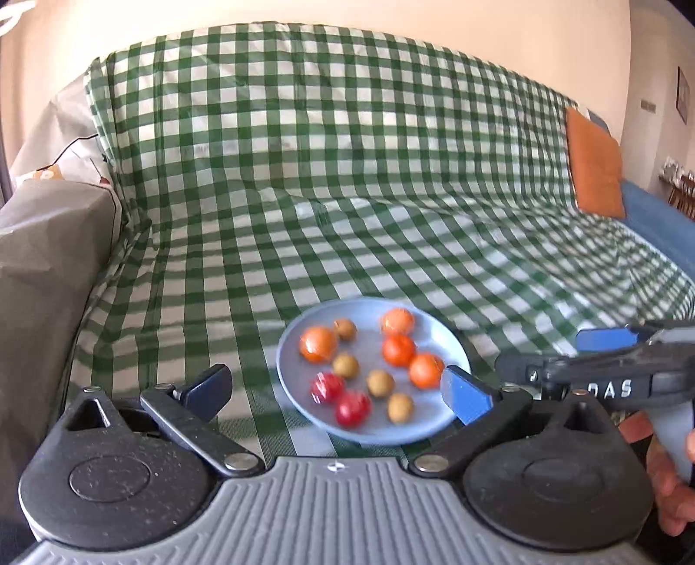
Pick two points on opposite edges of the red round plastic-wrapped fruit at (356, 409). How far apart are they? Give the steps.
Physical span ≈ 3.0 cm
Opposite edges: (335, 409), (370, 409)
Span in the image = 370 - 335 = 35 px
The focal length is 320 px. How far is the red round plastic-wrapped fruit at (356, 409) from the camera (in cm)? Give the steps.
Distance = focal length * physical span / span in the image = 320 * 3.0 / 35 = 27.4 cm
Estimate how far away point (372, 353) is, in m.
0.350
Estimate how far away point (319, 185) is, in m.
0.660
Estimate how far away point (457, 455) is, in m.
0.061
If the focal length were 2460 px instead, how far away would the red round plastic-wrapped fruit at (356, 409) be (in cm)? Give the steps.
Distance = focal length * physical span / span in the image = 2460 * 3.0 / 35 = 210.9 cm
